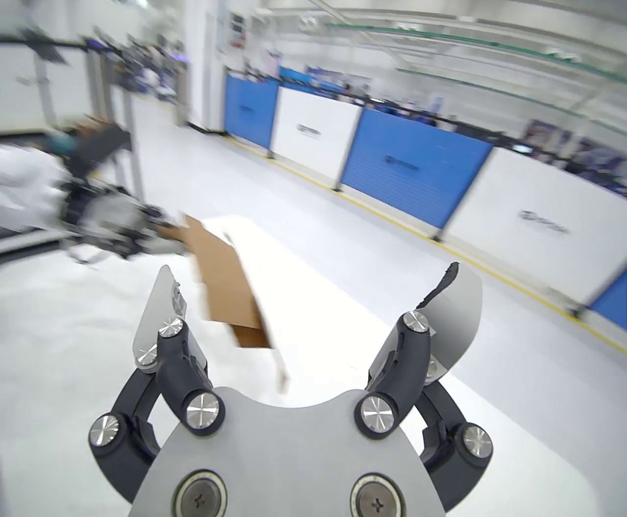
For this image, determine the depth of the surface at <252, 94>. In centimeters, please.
329.1 centimeters
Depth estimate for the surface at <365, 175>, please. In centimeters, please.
274.8 centimeters
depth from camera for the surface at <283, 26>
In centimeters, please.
354.4 centimeters
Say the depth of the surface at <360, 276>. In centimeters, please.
172.7 centimeters
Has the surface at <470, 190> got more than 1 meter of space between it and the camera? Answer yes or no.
yes
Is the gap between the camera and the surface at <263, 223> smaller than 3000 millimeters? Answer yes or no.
yes
